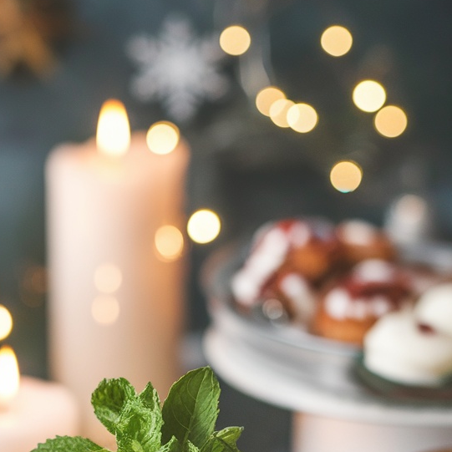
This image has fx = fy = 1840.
How much is the width of the white pillar candle @ (115,261) (centimeters)? Round it. Say it as you would aloud. Six centimetres.
How long is the white pillar candle @ (115,261), measured along its longest visible side (centimeters)? Round it. Say it as you would aloud. Sixteen centimetres.
